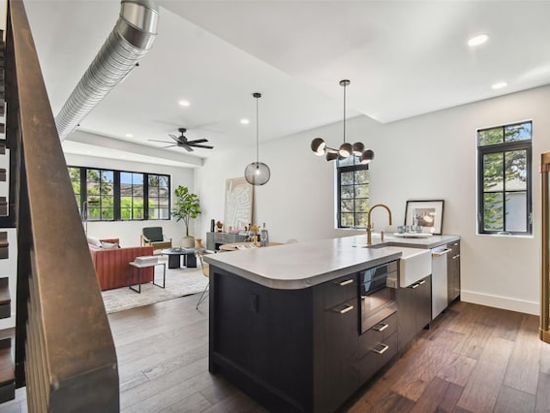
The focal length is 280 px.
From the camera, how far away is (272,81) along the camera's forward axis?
371 cm

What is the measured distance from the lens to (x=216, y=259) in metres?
2.10

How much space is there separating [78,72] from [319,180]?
163 inches

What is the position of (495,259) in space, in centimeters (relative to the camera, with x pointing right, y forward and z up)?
(290, 366, -69)

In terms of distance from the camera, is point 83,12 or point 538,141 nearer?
point 83,12

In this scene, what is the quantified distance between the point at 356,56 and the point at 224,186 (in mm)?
6108

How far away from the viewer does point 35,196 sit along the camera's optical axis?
0.66m

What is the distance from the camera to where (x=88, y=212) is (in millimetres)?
7582

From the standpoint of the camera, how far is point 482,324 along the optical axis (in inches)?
124

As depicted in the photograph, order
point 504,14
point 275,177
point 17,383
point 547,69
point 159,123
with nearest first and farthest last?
point 17,383
point 504,14
point 547,69
point 159,123
point 275,177

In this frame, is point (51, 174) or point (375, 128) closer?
point (51, 174)

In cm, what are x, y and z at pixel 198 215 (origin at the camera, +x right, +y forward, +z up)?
(-246, 928, -30)

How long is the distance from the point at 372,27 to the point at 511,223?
10.4ft

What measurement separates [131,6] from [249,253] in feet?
6.58

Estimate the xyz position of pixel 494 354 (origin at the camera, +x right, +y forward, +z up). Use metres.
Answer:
(1.97, 2.50, -1.33)

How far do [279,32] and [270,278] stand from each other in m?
1.97

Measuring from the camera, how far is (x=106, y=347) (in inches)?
21.9

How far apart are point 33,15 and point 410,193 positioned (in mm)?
4863

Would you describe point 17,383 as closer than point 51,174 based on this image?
No

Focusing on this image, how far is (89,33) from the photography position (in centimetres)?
274

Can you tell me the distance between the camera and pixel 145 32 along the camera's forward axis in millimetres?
2115

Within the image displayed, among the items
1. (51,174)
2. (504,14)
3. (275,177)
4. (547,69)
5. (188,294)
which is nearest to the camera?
(51,174)

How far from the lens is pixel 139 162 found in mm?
8559
